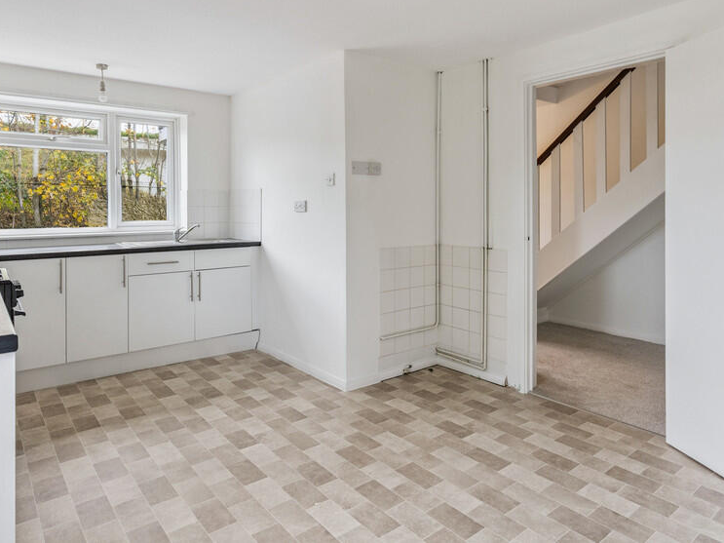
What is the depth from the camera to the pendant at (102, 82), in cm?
352.1
